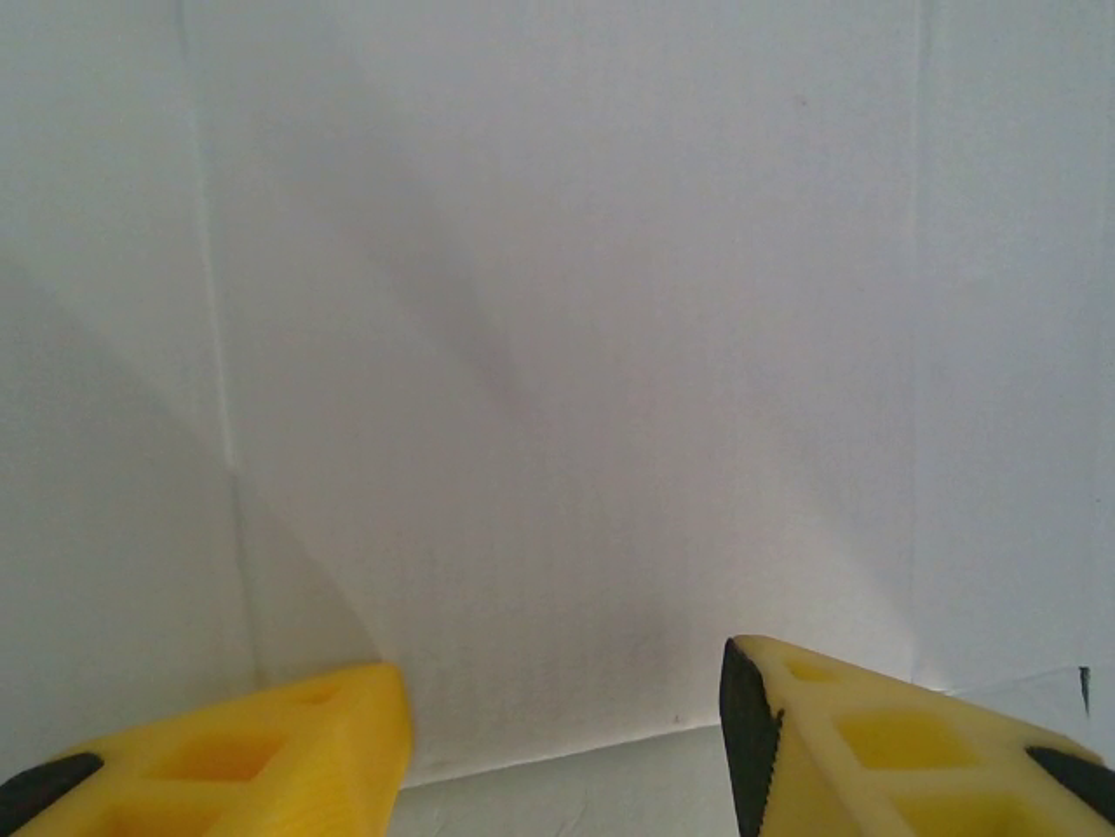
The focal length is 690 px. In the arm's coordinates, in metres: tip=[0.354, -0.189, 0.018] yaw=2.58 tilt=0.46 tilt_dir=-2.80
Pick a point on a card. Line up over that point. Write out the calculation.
Card: at (574, 349)
Going straight down, the gripper lands at: (545, 654)
Gap right in the picture ≈ 0.004 m
Gap up in the picture ≈ 0.044 m
Picture right, in the arm's axes = (cos(yaw), sin(yaw)) = (cos(2.58), sin(2.58)) = (-0.846, 0.533)
Picture up, in the arm's axes = (-sin(yaw), cos(yaw)) = (-0.533, -0.846)
Move = gap right * picture right + gap up * picture up = 0.004 * (-0.846, 0.533) + 0.044 * (-0.533, -0.846) = (-0.027, -0.035) m
New position = tip + move = (0.354, -0.189) + (-0.027, -0.035) = (0.327, -0.224) m
Length of the move = sqrt((-0.027)^2 + (-0.035)^2) = 0.044 m
Lined up to begin with (within 0.02 m)? 0.044 >= 0.02, so no
